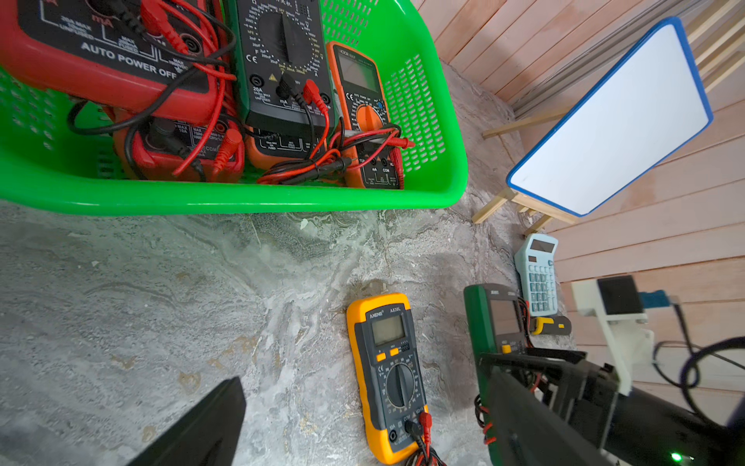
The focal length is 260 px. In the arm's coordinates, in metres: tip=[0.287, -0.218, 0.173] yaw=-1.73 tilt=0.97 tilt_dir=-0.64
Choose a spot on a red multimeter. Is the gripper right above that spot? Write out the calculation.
Red multimeter: at (93, 68)
Spot straight below the gripper: (260, 362)
Gap right in the image ≈ -0.115 m
Gap up in the image ≈ 0.125 m
Image right, in the arm's axes = (cos(yaw), sin(yaw)) = (cos(-1.73), sin(-1.73)) = (-0.159, -0.987)
Image up, in the arm's axes = (-sin(yaw), cos(yaw)) = (0.987, -0.159)
Move = gap right · image right + gap up · image up = -0.115 · (-0.159, -0.987) + 0.125 · (0.987, -0.159) = (0.142, 0.094) m
Goal = tip + move = (0.287, -0.218) + (0.142, 0.094) = (0.429, -0.124) m
Distance to move = √(0.142² + 0.094²) = 0.170 m
Lined up (within 0.02 m)? 0.170 ≥ 0.02, so no
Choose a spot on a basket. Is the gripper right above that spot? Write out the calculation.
Basket: at (242, 199)
Spot straight below the gripper: (260, 362)
Gap right in the image ≈ -0.044 m
Gap up in the image ≈ 0.086 m
Image right, in the arm's axes = (cos(yaw), sin(yaw)) = (cos(-1.73), sin(-1.73)) = (-0.159, -0.987)
Image up, in the arm's axes = (-sin(yaw), cos(yaw)) = (0.987, -0.159)
Move = gap right · image right + gap up · image up = -0.044 · (-0.159, -0.987) + 0.086 · (0.987, -0.159) = (0.092, 0.030) m
Goal = tip + move = (0.287, -0.218) + (0.092, 0.030) = (0.379, -0.188) m
Distance to move = √(0.092² + 0.030²) = 0.097 m
Lined up (within 0.02 m)? 0.097 ≥ 0.02, so no
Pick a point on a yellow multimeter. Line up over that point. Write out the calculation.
Yellow multimeter: at (389, 374)
Spot straight below the gripper: (260, 362)
Gap right in the image ≈ 0.114 m
Gap up in the image ≈ -0.013 m
Image right, in the arm's axes = (cos(yaw), sin(yaw)) = (cos(-1.73), sin(-1.73)) = (-0.159, -0.987)
Image up, in the arm's axes = (-sin(yaw), cos(yaw)) = (0.987, -0.159)
Move = gap right · image right + gap up · image up = 0.114 · (-0.159, -0.987) + (-0.013) · (0.987, -0.159) = (-0.031, -0.110) m
Goal = tip + move = (0.287, -0.218) + (-0.031, -0.110) = (0.256, -0.328) m
Distance to move = √((-0.031)² + (-0.110)²) = 0.114 m
Lined up before moving (within 0.02 m)? 0.114 ≥ 0.02, so no
